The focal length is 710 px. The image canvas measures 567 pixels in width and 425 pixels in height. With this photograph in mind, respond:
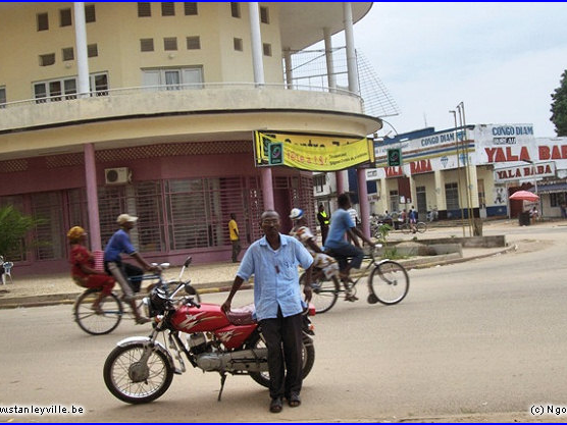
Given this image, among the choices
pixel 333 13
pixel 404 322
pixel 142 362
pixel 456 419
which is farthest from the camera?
pixel 333 13

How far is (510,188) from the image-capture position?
53.7m

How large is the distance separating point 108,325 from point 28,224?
8.53m

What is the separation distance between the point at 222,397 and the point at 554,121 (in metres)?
72.9

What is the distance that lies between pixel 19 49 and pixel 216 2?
7.25 metres

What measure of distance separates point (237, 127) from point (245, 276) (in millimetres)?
16020

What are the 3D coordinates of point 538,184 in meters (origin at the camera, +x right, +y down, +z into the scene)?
(18.08, -1.95, 49.70)

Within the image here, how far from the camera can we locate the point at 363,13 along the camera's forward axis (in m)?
28.5

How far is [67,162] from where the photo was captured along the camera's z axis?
2431 cm

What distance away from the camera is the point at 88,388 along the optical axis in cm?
691

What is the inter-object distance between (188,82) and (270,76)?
344 cm

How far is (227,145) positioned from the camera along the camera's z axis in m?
24.0

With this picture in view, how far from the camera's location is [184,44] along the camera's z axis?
2453 centimetres

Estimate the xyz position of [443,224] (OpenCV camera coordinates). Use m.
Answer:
(11.86, 0.91, 52.27)

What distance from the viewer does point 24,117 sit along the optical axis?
2183 cm

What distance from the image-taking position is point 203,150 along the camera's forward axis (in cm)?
2369

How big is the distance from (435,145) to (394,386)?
165 feet

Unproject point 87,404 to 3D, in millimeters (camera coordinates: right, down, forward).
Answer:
(-1765, 1723, 6361)

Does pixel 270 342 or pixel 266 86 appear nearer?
pixel 270 342

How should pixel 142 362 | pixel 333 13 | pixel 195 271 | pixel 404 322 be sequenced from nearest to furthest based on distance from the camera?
pixel 142 362, pixel 404 322, pixel 195 271, pixel 333 13

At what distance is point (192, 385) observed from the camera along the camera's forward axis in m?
6.84

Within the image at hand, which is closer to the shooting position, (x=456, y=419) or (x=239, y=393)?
(x=456, y=419)

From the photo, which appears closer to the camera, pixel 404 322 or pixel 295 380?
pixel 295 380
